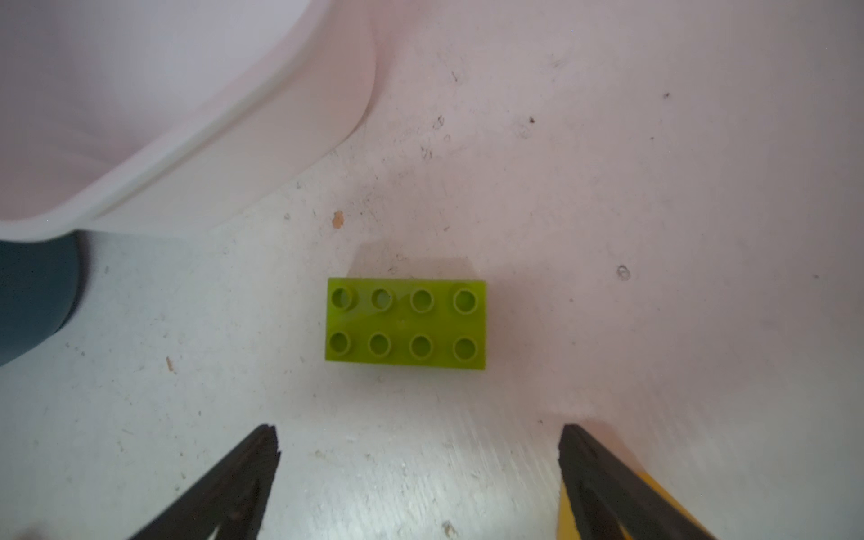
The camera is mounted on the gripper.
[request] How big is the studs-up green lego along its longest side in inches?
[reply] 2.5 inches
